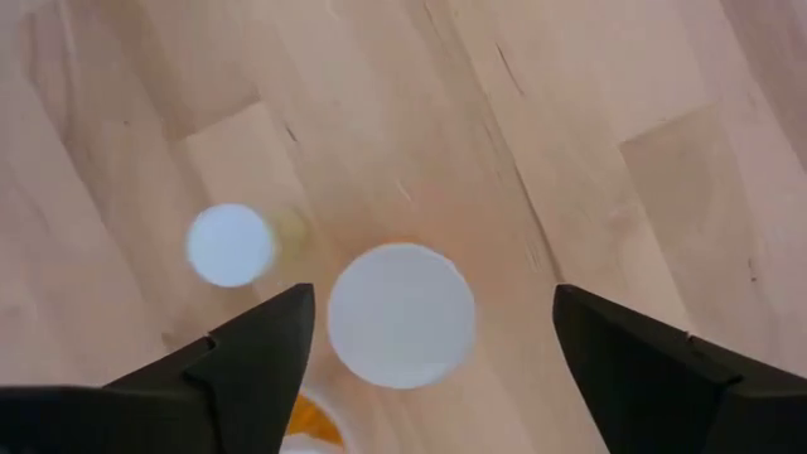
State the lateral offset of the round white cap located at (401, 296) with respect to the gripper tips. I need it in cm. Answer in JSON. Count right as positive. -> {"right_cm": -1}
